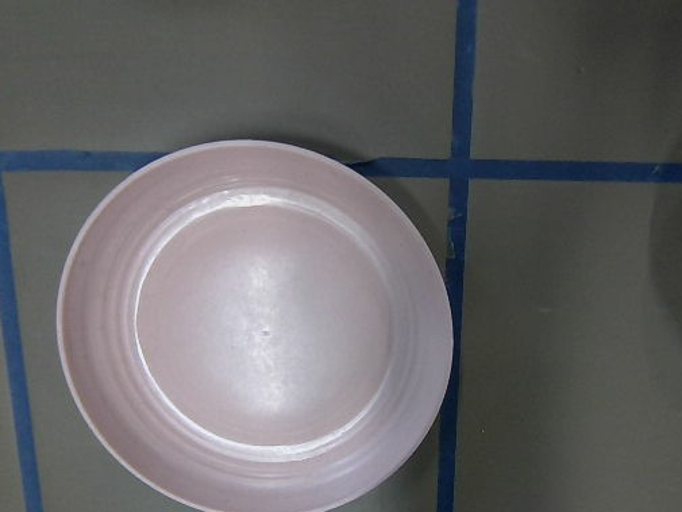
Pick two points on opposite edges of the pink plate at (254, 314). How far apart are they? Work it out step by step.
Real span: about 20.5 cm
Edge pixels: (58, 329), (450, 329)
Span in the image = 450 - 58 = 392 px
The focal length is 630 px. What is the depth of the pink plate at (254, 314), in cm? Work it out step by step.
Depth = focal length * real span / span in the image = 630 * 20.5 / 392 = 32.9 cm
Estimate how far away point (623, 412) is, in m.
0.36
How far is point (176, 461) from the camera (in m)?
0.36
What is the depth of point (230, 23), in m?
0.31
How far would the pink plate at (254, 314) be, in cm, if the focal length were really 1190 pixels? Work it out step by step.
Depth = focal length * real span / span in the image = 1190 * 20.5 / 392 = 62.2 cm
